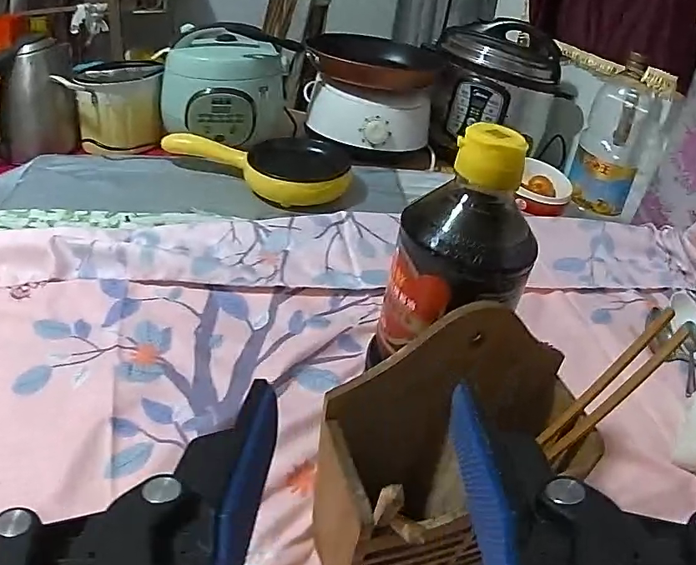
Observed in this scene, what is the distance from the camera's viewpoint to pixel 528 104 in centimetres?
86.8

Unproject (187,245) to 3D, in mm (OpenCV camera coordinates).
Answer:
(-178, -40, 550)

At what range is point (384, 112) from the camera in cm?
82.1

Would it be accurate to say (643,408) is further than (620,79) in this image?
No

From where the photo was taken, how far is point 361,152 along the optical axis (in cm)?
83.5

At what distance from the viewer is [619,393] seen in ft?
0.794

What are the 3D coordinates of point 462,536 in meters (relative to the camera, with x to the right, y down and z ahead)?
(0.062, 0.140, 0.253)

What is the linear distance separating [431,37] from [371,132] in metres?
1.606

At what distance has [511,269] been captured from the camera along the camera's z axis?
0.822 ft

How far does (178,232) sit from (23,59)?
49.8 cm

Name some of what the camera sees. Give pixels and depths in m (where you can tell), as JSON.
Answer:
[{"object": "yellow cap", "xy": [492, 157], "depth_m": 0.229}, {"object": "brown wooden slatted chopstick holder", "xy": [406, 498]}, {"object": "pink floral tablecloth", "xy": [47, 365], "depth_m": 0.398}]

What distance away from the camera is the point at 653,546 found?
0.220 ft

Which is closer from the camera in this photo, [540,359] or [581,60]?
[540,359]

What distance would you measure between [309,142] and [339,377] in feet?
1.448

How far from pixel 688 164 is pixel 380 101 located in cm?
51.2

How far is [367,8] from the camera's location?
2019 mm

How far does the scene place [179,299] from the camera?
496 mm

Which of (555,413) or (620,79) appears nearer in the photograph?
(555,413)
